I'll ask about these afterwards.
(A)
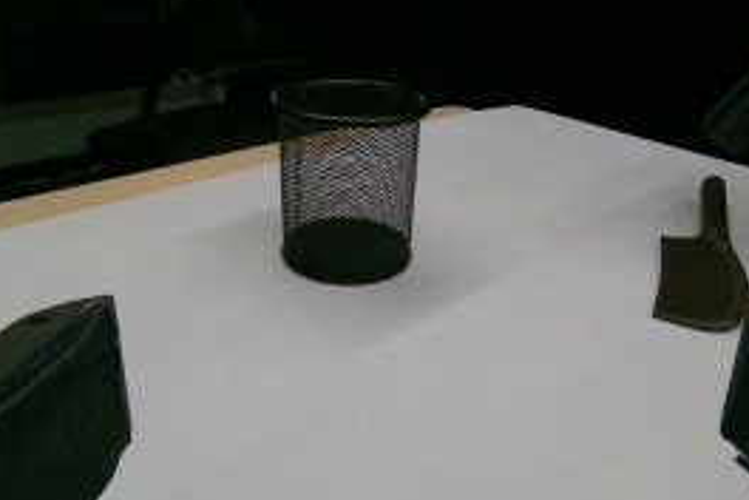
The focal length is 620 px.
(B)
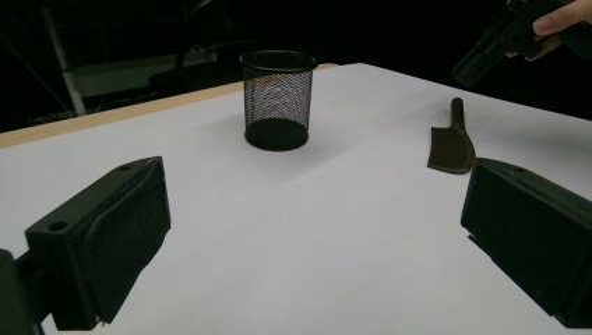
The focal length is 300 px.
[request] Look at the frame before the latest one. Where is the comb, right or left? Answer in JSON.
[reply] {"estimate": "right"}
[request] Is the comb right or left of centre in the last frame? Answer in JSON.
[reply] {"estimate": "right"}
